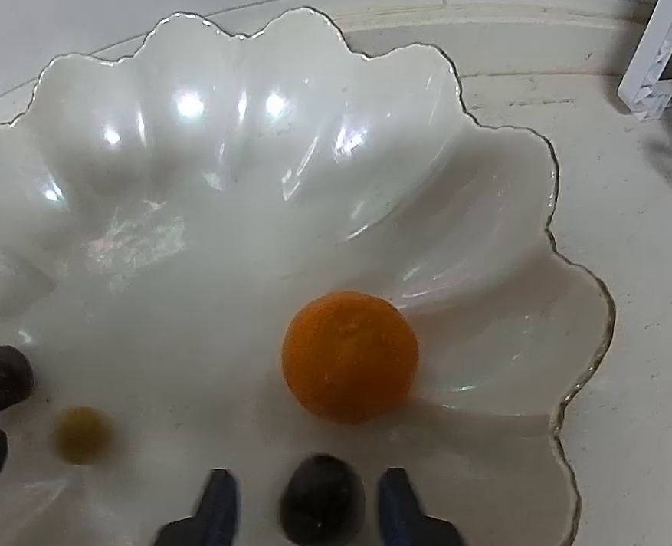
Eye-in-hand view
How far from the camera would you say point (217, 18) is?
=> 21.9 centimetres.
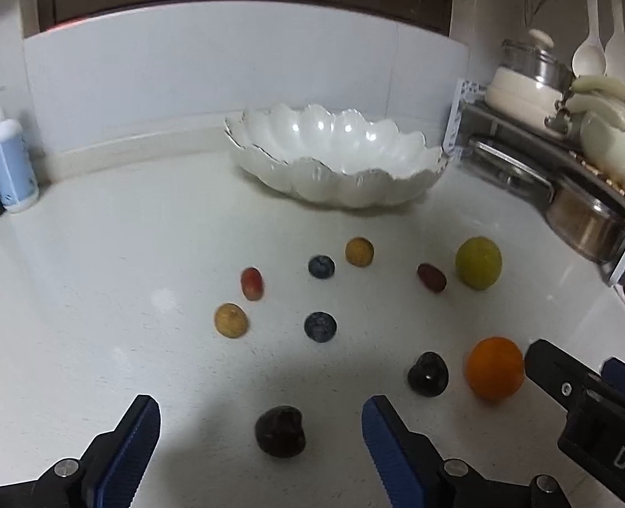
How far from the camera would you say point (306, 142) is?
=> 52.2 centimetres.
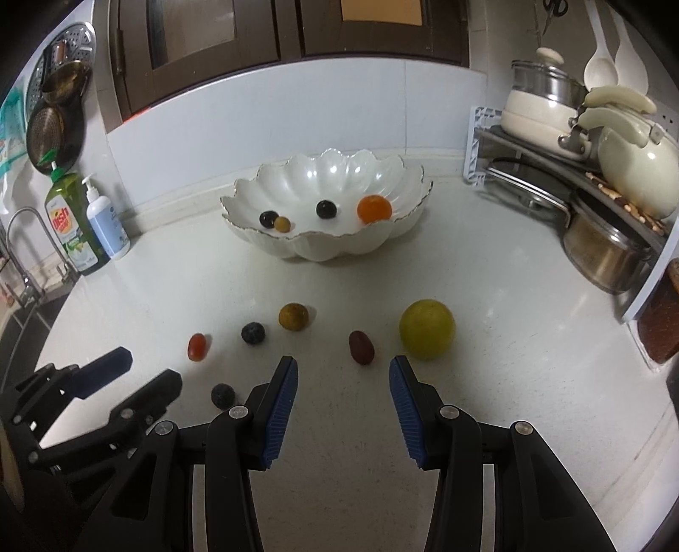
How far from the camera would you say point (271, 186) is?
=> 40.2 centimetres.
